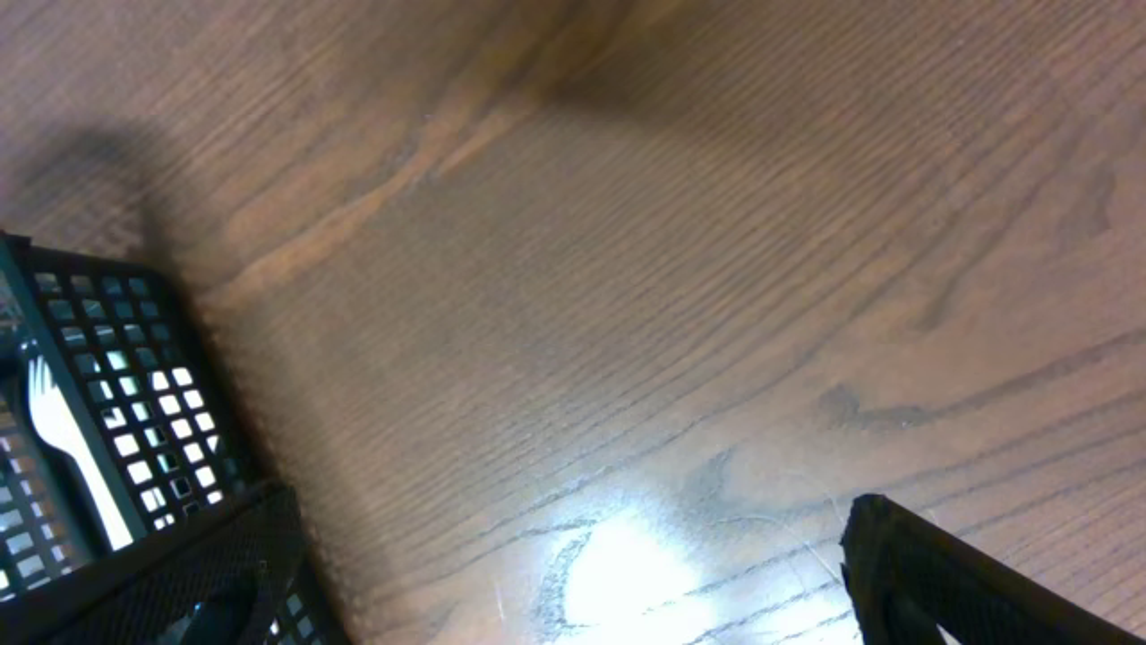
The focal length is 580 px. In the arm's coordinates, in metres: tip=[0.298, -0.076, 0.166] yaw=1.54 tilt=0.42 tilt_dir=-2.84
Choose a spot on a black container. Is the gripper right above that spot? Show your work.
Black container: at (94, 314)
Spot straight below the gripper: (623, 382)
Gap right in the image: about -0.224 m
Gap up in the image: about 0.030 m
Image right, in the arm's axes = (cos(yaw), sin(yaw)) = (cos(1.54), sin(1.54)) = (0.031, 1.000)
Image up, in the arm's axes = (-sin(yaw), cos(yaw)) = (-1.000, 0.031)
Move = gap right * image right + gap up * image up = -0.224 * (0.031, 1.000) + 0.030 * (-1.000, 0.031) = (-0.037, -0.223) m
Goal = tip + move = (0.298, -0.076) + (-0.037, -0.223) = (0.261, -0.299) m
Distance to move = sqrt((-0.037)^2 + (-0.223)^2) = 0.226 m
Lined up (within 0.02 m)? 0.226 >= 0.02, so no
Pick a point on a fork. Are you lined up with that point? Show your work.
Fork: at (54, 421)
Spot straight below the gripper: (623, 382)
Gap right in the image: about -0.298 m
Gap up in the image: about -0.029 m
Image right, in the arm's axes = (cos(yaw), sin(yaw)) = (cos(1.54), sin(1.54)) = (0.031, 1.000)
Image up, in the arm's axes = (-sin(yaw), cos(yaw)) = (-1.000, 0.031)
Move = gap right * image right + gap up * image up = -0.298 * (0.031, 1.000) + (-0.029) * (-1.000, 0.031) = (0.020, -0.299) m
Goal = tip + move = (0.298, -0.076) + (0.020, -0.299) = (0.318, -0.375) m
Distance to move = sqrt(0.020^2 + (-0.299)^2) = 0.300 m
Lined up (within 0.02 m)? 0.300 >= 0.02, so no
